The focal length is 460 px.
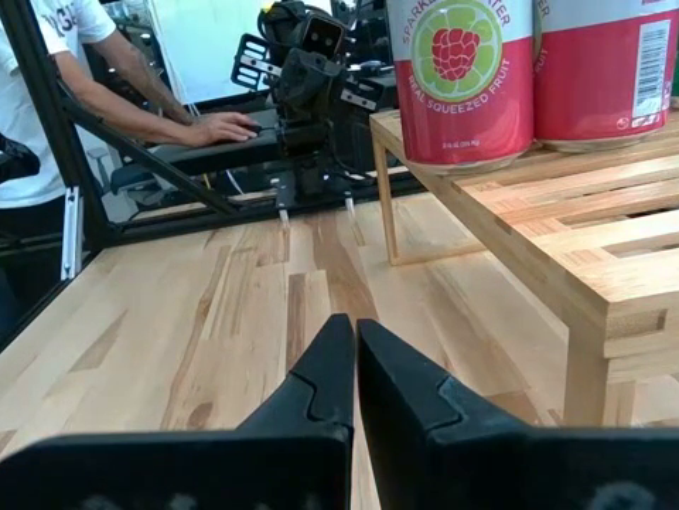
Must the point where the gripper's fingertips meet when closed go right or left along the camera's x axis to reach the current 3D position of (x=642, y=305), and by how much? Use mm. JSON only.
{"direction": "right", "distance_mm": 72}

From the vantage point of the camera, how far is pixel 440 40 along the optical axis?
0.201 meters

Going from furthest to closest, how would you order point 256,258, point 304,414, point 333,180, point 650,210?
point 333,180, point 256,258, point 650,210, point 304,414

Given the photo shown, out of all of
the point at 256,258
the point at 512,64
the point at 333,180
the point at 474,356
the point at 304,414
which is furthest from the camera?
the point at 333,180

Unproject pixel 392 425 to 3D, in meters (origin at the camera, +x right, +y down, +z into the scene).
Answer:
(0.008, 0.027, 0.073)

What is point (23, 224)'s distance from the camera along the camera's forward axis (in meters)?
0.792

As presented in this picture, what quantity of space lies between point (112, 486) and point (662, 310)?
13.3 centimetres

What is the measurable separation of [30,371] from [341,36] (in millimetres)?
507

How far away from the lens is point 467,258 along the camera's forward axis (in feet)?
1.722

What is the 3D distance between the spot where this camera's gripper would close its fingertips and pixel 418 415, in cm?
4.8

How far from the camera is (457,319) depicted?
0.419 metres

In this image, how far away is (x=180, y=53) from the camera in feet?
9.998

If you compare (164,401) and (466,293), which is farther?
(466,293)

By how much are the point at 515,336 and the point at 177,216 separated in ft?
2.008

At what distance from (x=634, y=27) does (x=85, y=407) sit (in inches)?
17.50

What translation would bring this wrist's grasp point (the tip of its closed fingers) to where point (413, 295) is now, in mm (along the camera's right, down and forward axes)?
(69, 22, 357)

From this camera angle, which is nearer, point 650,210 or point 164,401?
point 650,210

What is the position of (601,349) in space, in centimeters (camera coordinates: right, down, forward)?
(7.1, 2.5, 12.6)

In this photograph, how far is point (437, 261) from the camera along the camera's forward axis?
1.733 ft

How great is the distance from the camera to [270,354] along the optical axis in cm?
40.9

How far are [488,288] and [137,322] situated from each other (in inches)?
14.84

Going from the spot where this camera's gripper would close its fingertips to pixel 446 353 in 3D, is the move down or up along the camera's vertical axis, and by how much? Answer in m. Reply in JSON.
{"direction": "down", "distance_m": 0.062}

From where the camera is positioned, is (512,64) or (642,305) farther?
(512,64)

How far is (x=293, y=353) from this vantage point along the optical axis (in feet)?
1.333

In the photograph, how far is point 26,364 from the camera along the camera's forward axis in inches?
17.64

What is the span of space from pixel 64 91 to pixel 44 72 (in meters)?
0.034

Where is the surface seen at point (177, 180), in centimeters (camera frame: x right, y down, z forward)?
(-26.0, -11.9, 72.3)
